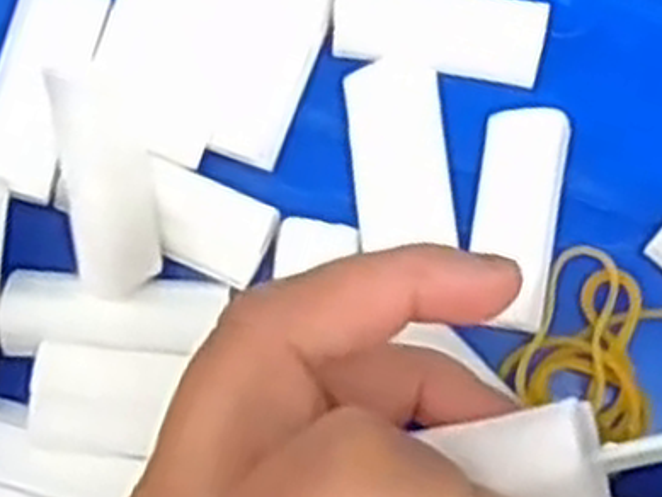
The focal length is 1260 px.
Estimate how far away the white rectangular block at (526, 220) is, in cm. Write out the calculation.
Opposite edges: (531, 107), (500, 325)
Physical size ≈ 4.6 cm
Size in the image = sqrt((531 - 500)^2 + (325 - 107)^2) = 220 px
Distance = focal length * physical size / size in the image = 1260 * 4.6 / 220 = 26.3 cm
